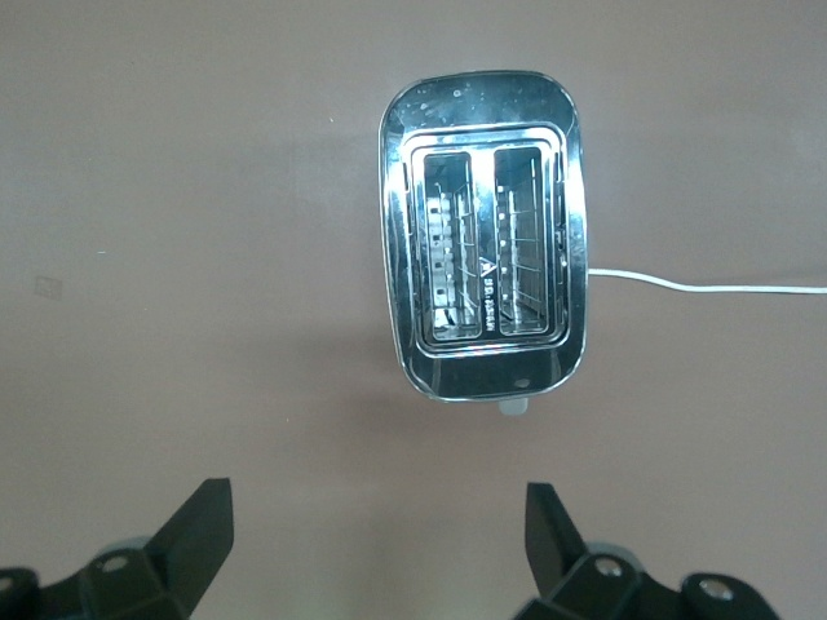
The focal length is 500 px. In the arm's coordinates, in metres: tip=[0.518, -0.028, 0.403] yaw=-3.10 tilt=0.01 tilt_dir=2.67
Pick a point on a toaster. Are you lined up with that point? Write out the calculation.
Toaster: at (481, 233)
Where the gripper would land: (396, 353)
Offset right in the picture ≈ 0.065 m
Offset up in the picture ≈ 0.091 m
Picture right, in the arm's axes = (cos(yaw), sin(yaw)) = (cos(-3.10), sin(-3.10)) = (-0.999, -0.042)
Picture up, in the arm's axes = (-sin(yaw), cos(yaw)) = (0.042, -0.999)
Move = offset right × picture right + offset up × picture up = 0.065 × (-0.999, -0.042) + 0.091 × (0.042, -0.999) = (-0.061, -0.094) m
Goal = tip + move = (0.518, -0.028) + (-0.061, -0.094) = (0.457, -0.122) m
Length of the move = √((-0.061)² + (-0.094)²) = 0.112 m
Lined up (within 0.02 m)? 0.112 ≥ 0.02, so no
